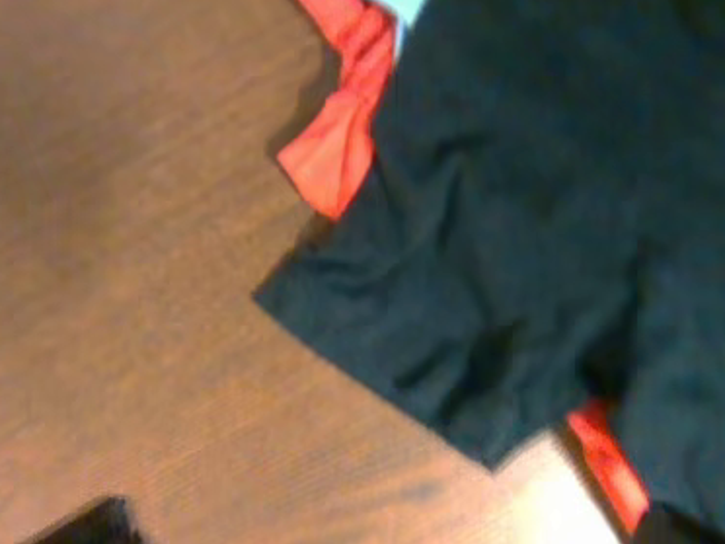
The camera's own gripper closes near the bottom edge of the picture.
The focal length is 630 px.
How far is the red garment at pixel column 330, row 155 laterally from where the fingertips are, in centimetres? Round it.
Left: 2 centimetres.
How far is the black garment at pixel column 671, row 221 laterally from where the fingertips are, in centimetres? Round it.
Right: 12 centimetres.
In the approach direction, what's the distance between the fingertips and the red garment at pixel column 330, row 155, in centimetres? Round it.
Around 19 centimetres.
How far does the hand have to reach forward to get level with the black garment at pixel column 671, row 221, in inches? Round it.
Around 7 inches.
